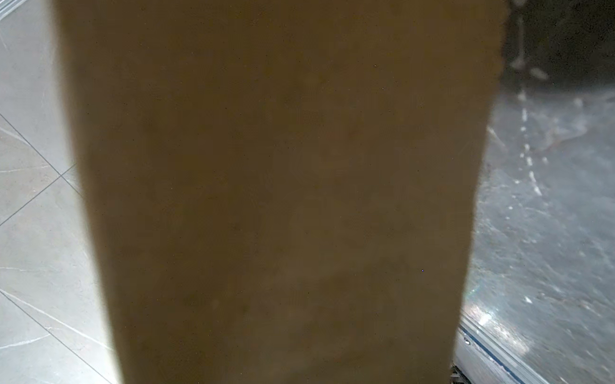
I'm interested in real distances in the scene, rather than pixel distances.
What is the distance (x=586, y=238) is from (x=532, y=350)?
17.7cm

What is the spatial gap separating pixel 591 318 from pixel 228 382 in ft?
0.509

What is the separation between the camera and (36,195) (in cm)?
67.2

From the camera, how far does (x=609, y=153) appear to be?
7.9cm

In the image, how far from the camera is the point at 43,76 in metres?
0.636

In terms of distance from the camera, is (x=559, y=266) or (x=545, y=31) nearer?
(x=545, y=31)

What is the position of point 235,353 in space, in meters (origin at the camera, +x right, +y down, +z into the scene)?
(-0.016, 0.034, 0.073)

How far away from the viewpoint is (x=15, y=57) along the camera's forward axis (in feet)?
2.037

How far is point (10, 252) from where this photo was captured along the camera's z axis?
682 mm

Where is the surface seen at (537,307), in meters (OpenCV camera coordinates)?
(0.129, 0.060, 0.177)

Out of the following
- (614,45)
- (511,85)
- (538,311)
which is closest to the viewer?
(614,45)

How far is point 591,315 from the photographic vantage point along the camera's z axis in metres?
0.135

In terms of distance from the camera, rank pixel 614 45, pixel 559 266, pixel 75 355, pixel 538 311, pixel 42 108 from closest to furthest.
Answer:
pixel 614 45 < pixel 559 266 < pixel 538 311 < pixel 42 108 < pixel 75 355

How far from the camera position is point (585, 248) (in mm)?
110

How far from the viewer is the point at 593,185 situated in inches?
3.54

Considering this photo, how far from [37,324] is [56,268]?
0.421 feet

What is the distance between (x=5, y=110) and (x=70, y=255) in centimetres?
30.2

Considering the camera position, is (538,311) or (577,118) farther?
(538,311)

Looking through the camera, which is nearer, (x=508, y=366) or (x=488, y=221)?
(x=488, y=221)

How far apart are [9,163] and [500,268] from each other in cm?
85.8

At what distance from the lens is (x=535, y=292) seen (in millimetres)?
168

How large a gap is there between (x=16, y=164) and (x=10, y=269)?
0.210 meters

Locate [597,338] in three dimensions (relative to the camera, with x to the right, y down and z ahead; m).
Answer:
(0.133, 0.063, 0.145)
